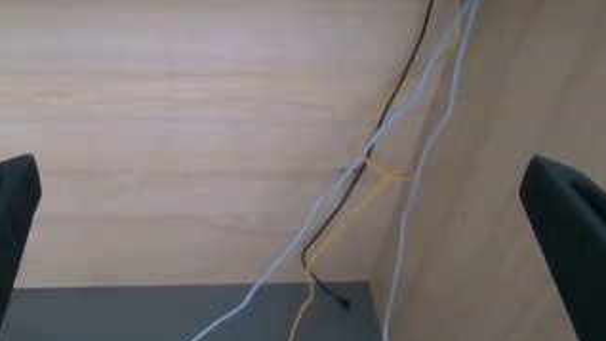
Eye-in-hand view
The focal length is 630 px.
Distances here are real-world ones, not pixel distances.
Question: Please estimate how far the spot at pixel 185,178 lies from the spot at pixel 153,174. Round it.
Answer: approximately 2 in

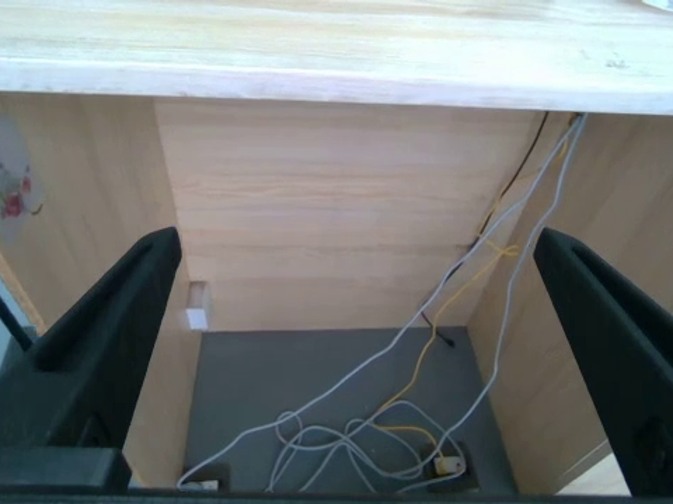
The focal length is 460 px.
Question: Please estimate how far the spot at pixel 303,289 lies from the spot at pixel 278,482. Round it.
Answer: approximately 17 in

